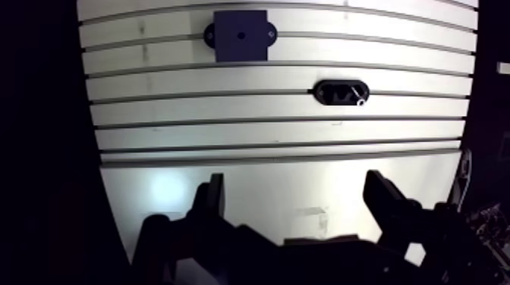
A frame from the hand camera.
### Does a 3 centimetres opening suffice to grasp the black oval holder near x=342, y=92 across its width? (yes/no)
no

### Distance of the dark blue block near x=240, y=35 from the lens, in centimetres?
About 38.8 centimetres from the camera.

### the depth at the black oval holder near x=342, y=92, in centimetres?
Looks like 47.9 centimetres.

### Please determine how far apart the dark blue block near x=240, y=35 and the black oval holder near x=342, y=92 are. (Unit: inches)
The distance is about 8.2 inches.

